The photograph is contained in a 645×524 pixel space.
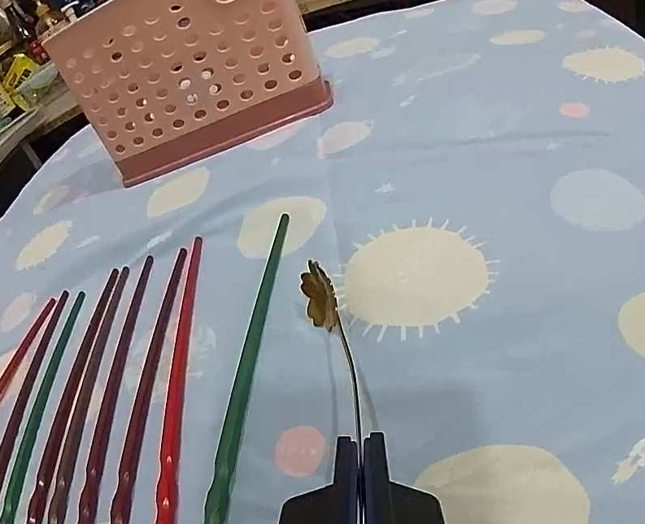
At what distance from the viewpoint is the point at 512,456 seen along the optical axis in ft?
0.453

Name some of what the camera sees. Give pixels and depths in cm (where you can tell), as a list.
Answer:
- gold spoon (320, 298)
- pink basket (187, 67): 33.7 cm

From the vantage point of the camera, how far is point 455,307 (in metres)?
0.189

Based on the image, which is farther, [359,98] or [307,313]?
[359,98]

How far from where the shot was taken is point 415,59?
1.281 feet

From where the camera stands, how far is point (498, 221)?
0.711 feet

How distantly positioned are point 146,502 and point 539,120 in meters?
0.279

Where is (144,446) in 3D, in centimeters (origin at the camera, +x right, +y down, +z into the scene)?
(-7.6, 7.5, 19.2)

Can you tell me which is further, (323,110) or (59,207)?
(59,207)

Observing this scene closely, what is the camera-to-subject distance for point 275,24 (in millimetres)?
328

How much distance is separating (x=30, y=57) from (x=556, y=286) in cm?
119.6

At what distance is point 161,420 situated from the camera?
0.654 feet

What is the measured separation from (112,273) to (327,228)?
14.1 centimetres

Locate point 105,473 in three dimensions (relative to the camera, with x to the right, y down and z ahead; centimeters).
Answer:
(-9.5, 8.7, 18.8)

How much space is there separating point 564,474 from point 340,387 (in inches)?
3.39

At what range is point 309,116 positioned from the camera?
36.1 cm

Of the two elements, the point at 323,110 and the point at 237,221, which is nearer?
the point at 237,221

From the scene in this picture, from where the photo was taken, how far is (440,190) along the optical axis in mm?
247
